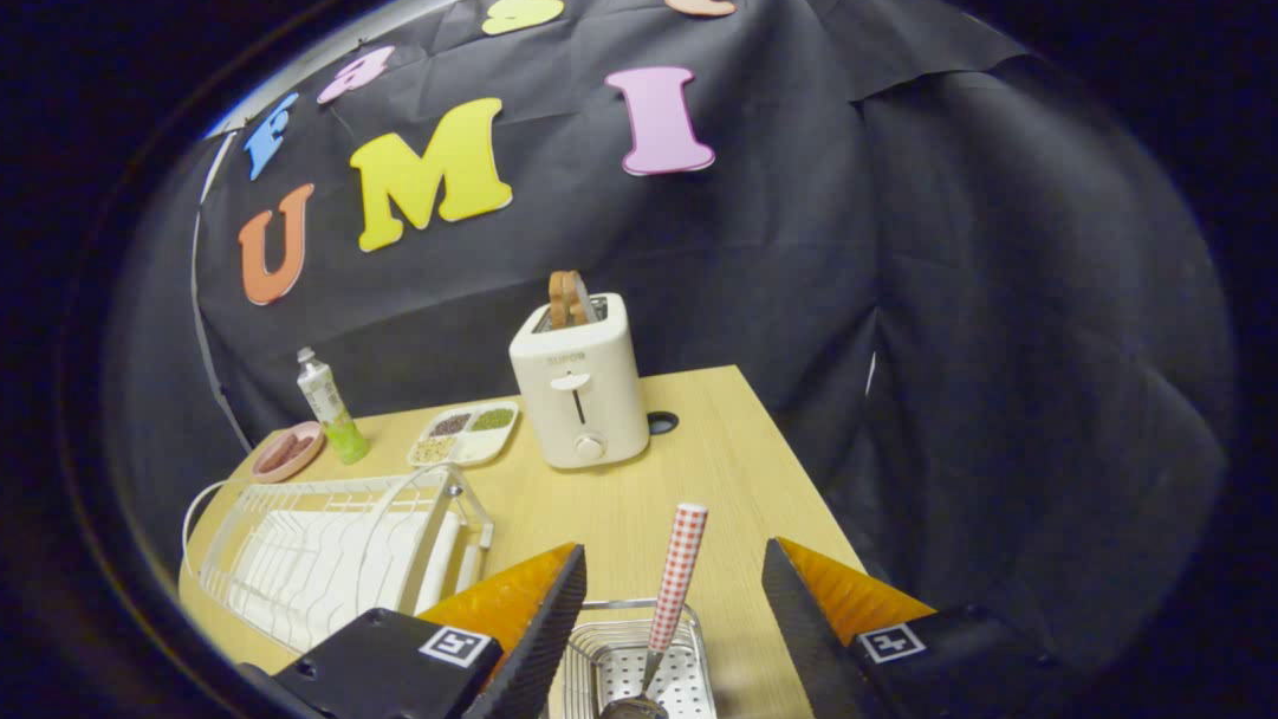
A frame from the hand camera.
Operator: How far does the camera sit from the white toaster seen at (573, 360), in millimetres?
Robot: 340 millimetres
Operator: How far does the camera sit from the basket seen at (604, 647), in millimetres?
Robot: 191 millimetres
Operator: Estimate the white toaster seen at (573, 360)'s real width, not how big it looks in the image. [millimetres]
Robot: 116 millimetres
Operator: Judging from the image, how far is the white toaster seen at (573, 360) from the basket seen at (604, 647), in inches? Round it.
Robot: 11 inches
